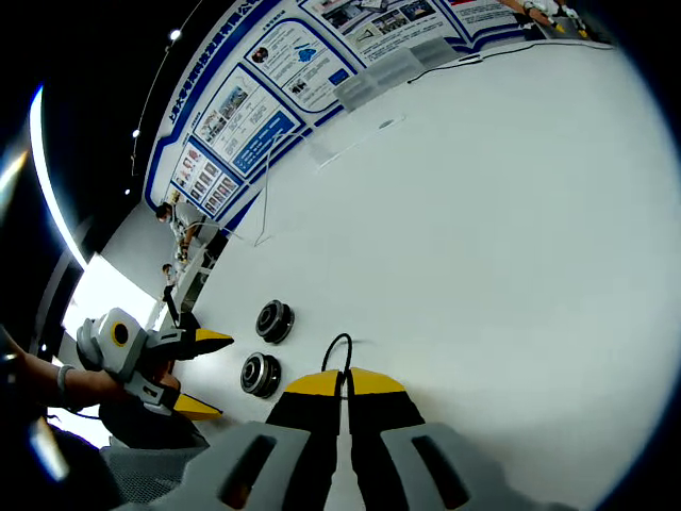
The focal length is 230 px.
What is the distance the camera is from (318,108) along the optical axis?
1810 mm

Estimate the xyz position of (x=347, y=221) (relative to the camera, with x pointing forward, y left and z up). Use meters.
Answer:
(0.261, -0.003, 0.049)

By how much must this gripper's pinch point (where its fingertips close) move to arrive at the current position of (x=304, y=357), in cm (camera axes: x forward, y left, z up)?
(4.7, 3.7, -1.5)

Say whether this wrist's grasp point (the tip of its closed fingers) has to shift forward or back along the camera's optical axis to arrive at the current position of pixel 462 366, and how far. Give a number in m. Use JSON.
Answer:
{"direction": "back", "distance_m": 0.030}

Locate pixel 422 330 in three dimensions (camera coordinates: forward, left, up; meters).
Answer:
(0.124, -0.046, -0.040)

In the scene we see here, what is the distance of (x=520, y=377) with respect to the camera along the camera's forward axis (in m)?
0.07

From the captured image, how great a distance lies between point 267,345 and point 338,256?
0.394 ft

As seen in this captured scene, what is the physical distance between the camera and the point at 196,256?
6.052 feet

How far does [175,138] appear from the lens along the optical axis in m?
2.11

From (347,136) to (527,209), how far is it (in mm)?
556

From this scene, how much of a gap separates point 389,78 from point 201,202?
3.41m

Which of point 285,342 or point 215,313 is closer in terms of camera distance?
point 285,342

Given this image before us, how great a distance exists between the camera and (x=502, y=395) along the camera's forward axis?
7.2 cm

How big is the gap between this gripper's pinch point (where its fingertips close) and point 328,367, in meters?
0.03

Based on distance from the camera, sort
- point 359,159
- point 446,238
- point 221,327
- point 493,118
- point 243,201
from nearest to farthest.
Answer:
1. point 446,238
2. point 493,118
3. point 221,327
4. point 359,159
5. point 243,201

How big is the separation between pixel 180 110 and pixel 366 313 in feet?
10.80

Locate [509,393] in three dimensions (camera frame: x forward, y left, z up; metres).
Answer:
(0.071, -0.077, -0.060)

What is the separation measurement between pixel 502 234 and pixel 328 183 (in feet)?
1.09

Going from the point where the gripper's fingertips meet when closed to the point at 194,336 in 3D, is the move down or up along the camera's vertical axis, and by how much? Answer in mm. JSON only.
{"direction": "down", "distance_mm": 23}

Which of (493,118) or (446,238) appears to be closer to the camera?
(446,238)

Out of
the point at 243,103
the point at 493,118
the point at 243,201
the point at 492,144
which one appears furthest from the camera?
the point at 243,201

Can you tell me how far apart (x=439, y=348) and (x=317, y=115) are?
235.1cm

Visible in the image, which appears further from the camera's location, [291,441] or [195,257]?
[195,257]

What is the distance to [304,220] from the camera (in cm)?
35.4

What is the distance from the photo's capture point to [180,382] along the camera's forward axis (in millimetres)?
338

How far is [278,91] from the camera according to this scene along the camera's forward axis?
165.9 cm

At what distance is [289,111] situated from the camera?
6.071 feet
